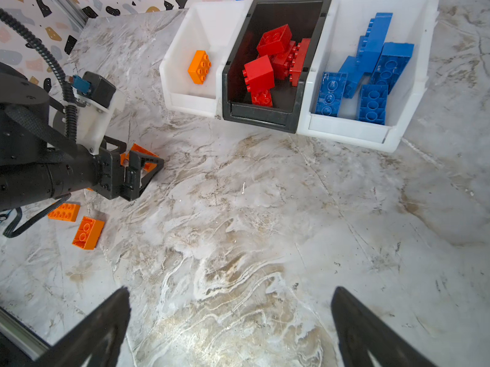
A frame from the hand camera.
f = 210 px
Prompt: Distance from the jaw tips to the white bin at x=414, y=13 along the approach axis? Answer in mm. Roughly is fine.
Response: 262

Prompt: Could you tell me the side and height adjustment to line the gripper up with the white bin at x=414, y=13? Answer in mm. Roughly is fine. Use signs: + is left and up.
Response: -238, 150

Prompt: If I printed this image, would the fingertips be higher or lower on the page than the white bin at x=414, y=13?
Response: lower

